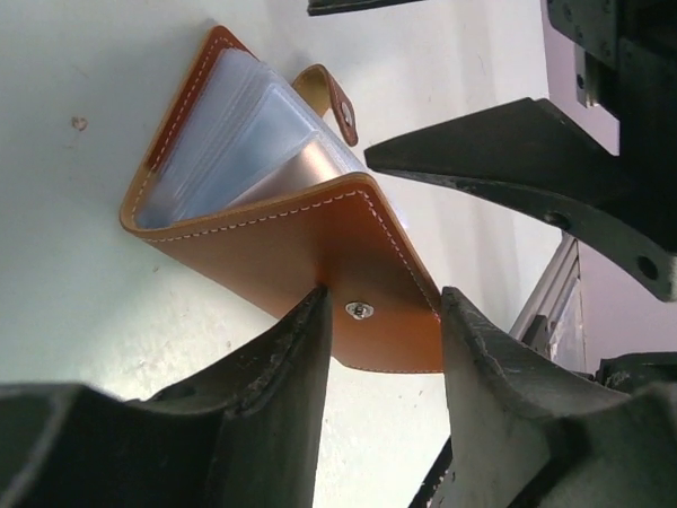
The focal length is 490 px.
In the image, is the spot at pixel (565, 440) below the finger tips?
yes
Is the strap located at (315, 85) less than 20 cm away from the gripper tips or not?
yes
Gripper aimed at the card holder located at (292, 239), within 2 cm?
no
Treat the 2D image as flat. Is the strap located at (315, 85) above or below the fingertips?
above
